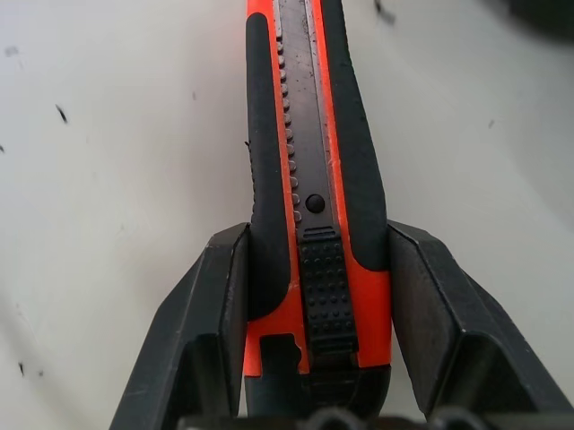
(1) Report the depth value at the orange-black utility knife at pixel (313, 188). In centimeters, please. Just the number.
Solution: 9.2
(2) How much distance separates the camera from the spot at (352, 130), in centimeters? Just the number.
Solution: 9.6
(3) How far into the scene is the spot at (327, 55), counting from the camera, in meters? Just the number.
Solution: 0.106
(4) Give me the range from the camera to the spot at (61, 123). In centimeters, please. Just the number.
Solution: 12.0
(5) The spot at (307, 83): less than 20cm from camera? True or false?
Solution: True.
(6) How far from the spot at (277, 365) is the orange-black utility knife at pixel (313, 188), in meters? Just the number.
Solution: 0.044
